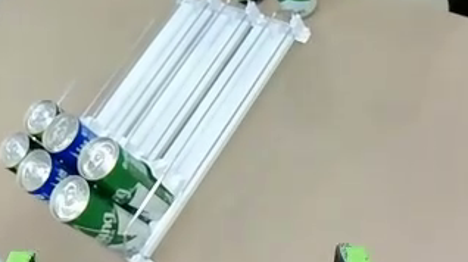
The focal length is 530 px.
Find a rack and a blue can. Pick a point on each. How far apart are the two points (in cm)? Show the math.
Rack: at (193, 84), depth ≈ 73.7 cm
Blue can: at (66, 136), depth ≈ 59.5 cm
Difference across the image ≈ 15.5 cm
Depth difference = 73.7 − 59.5 = 14.2 cm
Total distance = √(difference across the image² + depth difference²) = √(15.5² + 14.2²) = 21.0 cm
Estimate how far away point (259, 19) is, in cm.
73.8
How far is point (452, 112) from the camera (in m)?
0.56
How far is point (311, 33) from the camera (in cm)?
70.5
